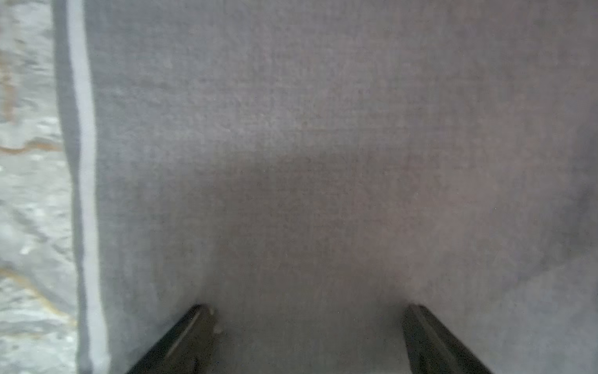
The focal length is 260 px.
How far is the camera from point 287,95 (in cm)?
8.9

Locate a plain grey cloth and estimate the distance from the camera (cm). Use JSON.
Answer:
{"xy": [356, 100], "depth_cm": 9.0}

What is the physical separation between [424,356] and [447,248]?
0.037 meters

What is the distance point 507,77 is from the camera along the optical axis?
0.088 meters

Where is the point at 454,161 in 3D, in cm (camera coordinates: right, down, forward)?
(5.8, -0.9, 9.4)

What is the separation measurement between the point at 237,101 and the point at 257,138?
13 mm

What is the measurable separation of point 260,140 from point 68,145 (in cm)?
6.4

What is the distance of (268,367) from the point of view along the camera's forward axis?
0.362 feet

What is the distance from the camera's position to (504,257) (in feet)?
0.335

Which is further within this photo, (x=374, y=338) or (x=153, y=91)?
(x=374, y=338)

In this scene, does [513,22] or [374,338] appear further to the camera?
[374,338]

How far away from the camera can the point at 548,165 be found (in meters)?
0.093

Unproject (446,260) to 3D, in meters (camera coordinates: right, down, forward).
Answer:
(0.059, 0.027, 0.103)

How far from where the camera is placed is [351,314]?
10.7cm

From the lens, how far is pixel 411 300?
106mm

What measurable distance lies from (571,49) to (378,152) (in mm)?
77

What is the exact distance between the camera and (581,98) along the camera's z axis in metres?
0.089
